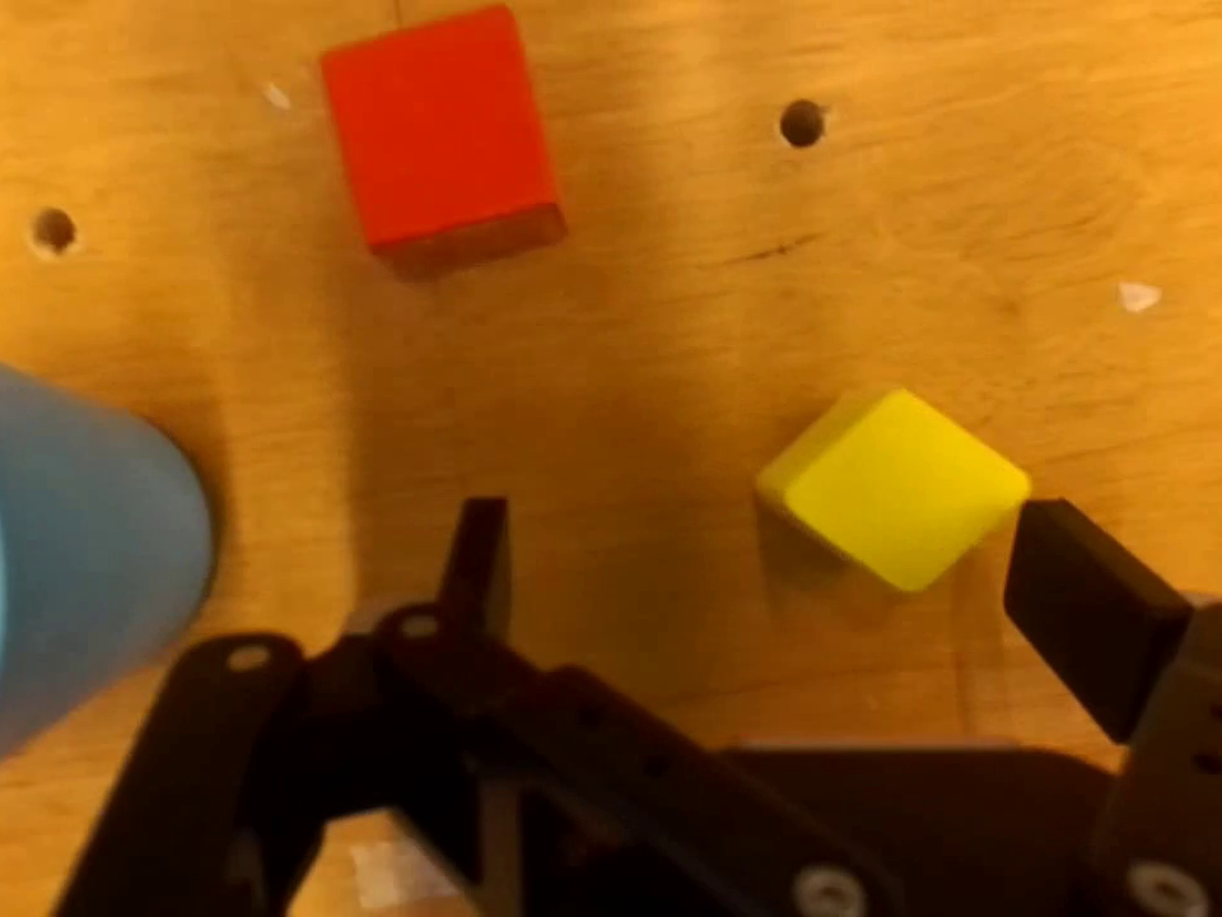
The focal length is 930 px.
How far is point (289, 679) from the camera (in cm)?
10.2
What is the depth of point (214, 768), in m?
0.088
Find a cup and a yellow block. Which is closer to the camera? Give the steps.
Cup: pixel (80, 510), depth: about 14.3 cm
Yellow block: pixel (904, 492), depth: about 16.9 cm
Comparison: 14.3 < 16.9
Closer: cup
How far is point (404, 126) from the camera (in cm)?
17.3
